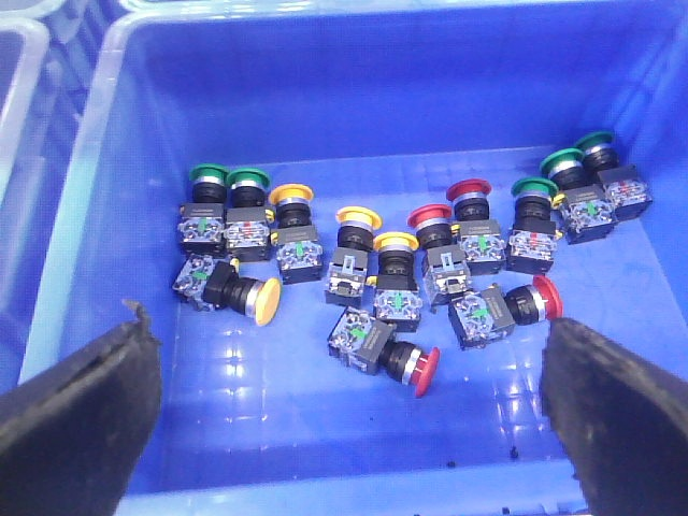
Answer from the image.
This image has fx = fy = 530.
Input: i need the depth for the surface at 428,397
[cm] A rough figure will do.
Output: 38 cm
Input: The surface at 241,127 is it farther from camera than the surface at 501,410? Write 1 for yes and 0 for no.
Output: 1
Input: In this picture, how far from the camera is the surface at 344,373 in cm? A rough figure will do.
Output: 39 cm
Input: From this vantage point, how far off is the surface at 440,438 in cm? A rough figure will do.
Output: 37 cm
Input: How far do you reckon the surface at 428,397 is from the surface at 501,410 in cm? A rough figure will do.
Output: 5 cm
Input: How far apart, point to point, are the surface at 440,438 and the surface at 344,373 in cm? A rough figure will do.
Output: 8 cm
